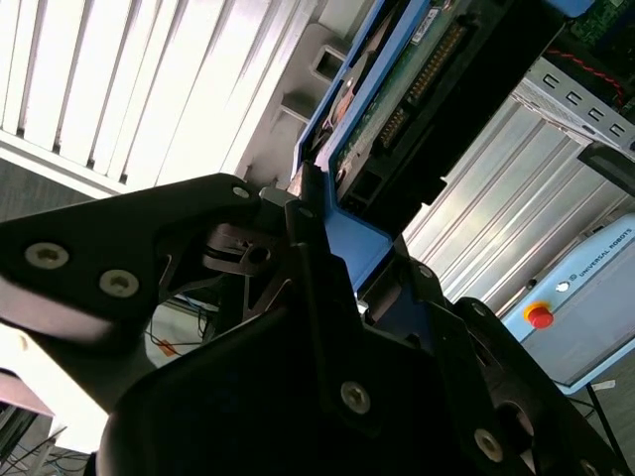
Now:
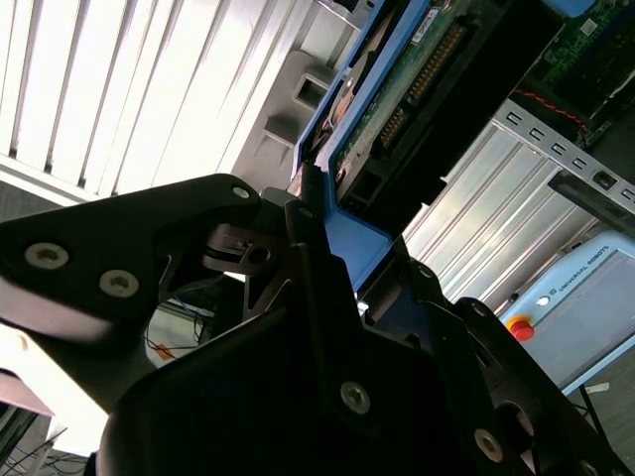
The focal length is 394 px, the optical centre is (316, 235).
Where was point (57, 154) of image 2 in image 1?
[64, 134]
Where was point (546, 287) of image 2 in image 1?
[565, 272]
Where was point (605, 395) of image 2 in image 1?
[611, 392]
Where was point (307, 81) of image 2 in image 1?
[326, 54]
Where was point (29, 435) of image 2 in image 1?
[30, 433]
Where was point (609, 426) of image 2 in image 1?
[615, 424]
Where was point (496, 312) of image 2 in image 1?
[511, 302]
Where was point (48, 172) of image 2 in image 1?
[56, 152]
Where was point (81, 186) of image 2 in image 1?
[90, 167]
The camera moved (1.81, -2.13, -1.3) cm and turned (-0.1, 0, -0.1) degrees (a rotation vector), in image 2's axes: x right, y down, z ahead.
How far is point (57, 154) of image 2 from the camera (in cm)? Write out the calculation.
Same point in image 1: (64, 134)
Lens distortion: small
With the camera's turn undone = (64, 134) rotated by (0.1, 0, 0.1) degrees = (64, 133)
Disparity in y = 133 - 154 = -21 px
Pixels from centre = 133 - 235 = -102 px
Depth = (focal length × move down - pixels from centre × move ahead) / disparity = (394 × (-2.13) - (-102) × (-1.3)) / (-21) = (-839.22 - 132.6) / (-21) = -971.82 / (-21) = 46.3 cm
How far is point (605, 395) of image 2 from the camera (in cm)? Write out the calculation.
Same point in image 1: (611, 392)
Lens distortion: small
With the camera's turn undone = (611, 392) rotated by (0.1, 0, 0.1) degrees = (611, 392)
Disparity in x = 611 - 605 = 6 px, too small to triangulate
Depth ≈ 198.1 cm
